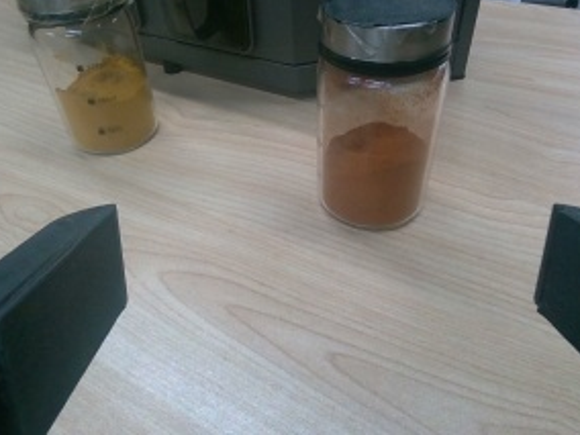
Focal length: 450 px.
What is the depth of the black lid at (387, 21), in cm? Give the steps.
Real size ≈ 5.8 cm
Opposite edges: (319, 15), (449, 27)
Apparent size = √((449 − 319)² + (27 − 15)²) = 131 px
Depth = focal length × real size / apparent size = 450 × 5.8 / 131 = 19.9 cm
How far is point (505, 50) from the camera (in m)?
0.434
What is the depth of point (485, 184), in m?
0.289
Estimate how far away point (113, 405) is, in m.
0.188
